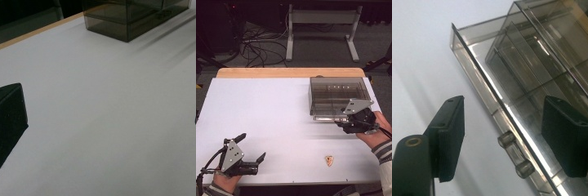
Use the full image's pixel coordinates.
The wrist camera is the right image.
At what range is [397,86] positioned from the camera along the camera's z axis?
0.20 meters

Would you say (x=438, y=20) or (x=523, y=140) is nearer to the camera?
(x=523, y=140)

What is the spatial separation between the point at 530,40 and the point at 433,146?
0.15m

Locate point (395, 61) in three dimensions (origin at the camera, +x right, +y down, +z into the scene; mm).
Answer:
(-116, -45, 215)

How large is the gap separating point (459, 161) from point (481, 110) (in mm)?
66

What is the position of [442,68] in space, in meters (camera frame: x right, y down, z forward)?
(-0.063, -0.038, 0.231)

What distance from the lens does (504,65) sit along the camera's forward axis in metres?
0.23

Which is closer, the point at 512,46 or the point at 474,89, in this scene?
the point at 512,46

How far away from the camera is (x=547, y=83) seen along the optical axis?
0.603 feet

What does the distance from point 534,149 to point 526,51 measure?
108 millimetres

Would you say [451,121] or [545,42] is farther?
[545,42]

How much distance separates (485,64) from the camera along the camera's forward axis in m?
0.26

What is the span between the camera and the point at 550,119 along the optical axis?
92mm

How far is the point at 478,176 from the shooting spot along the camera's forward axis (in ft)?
0.64

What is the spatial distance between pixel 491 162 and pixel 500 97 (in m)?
0.10

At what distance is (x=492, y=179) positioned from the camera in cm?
19.9

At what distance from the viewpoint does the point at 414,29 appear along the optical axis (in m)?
0.24
